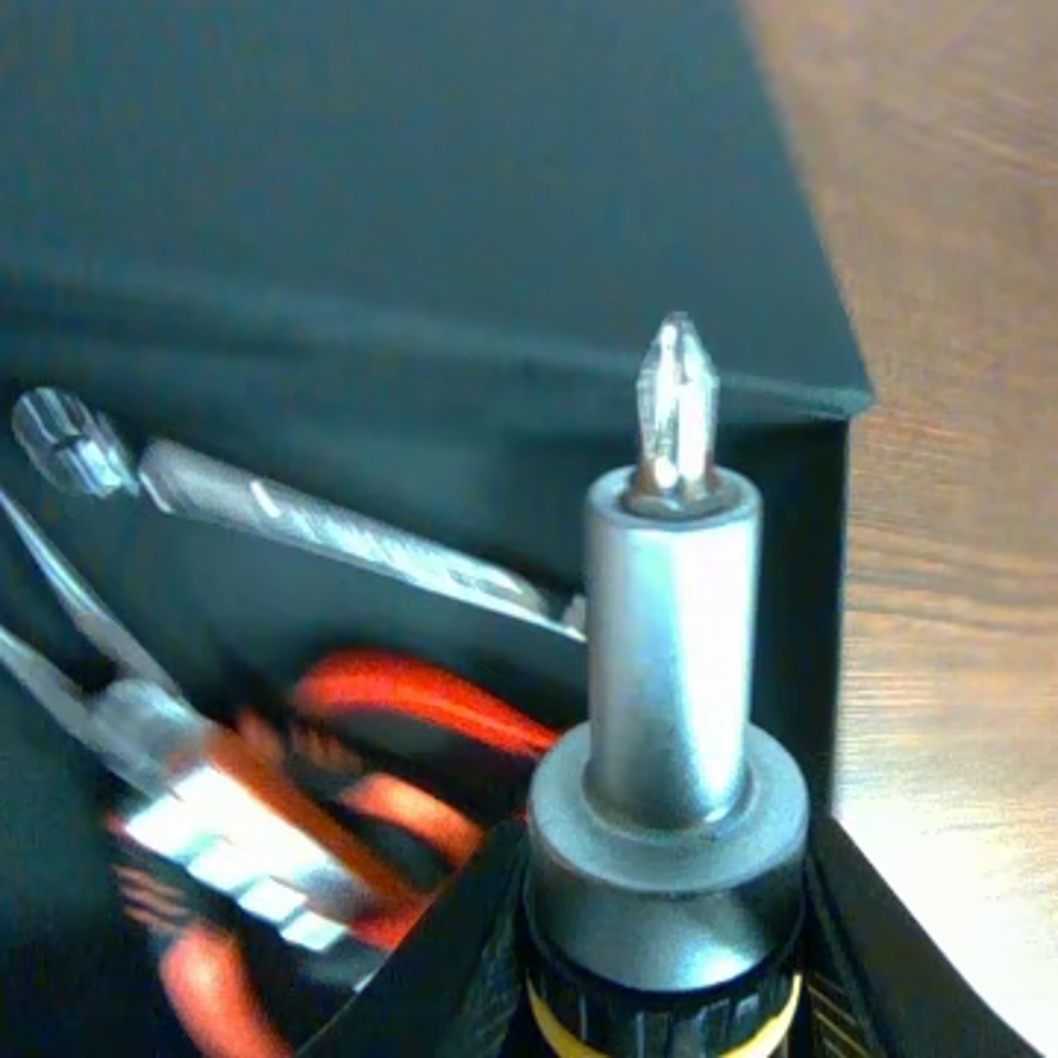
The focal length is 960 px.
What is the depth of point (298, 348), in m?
0.162
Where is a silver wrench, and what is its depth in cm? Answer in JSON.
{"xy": [204, 489], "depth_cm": 21.6}
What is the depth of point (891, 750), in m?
0.325
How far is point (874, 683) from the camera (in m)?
0.322
